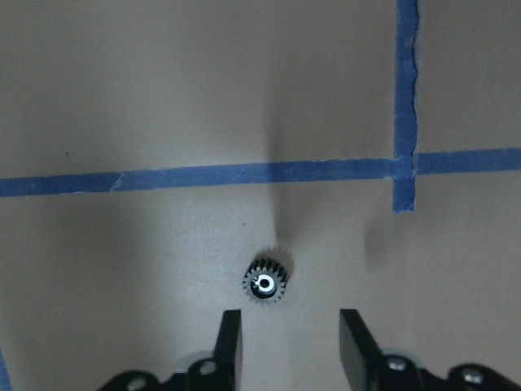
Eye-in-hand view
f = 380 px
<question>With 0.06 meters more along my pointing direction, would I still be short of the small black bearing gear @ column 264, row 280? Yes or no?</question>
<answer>no</answer>
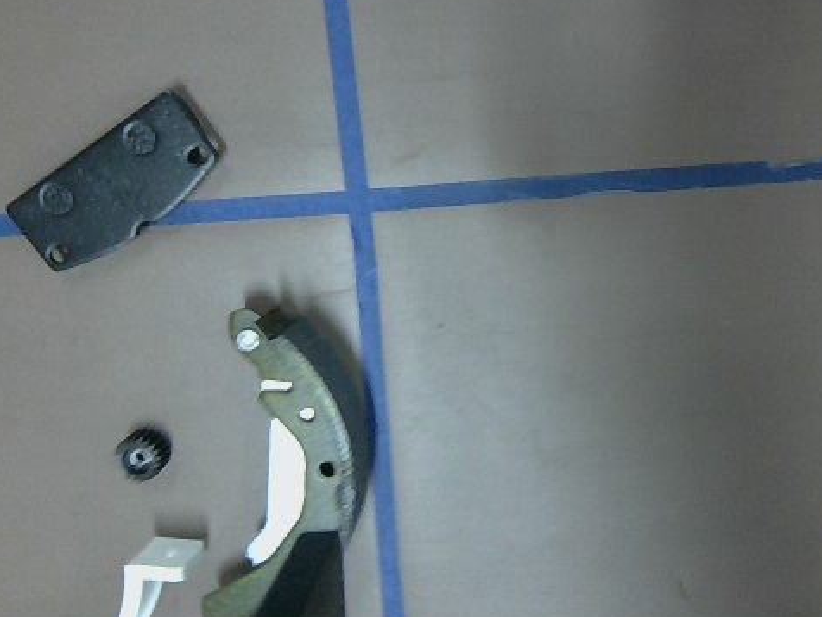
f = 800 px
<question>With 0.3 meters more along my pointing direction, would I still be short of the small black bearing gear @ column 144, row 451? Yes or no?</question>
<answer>no</answer>
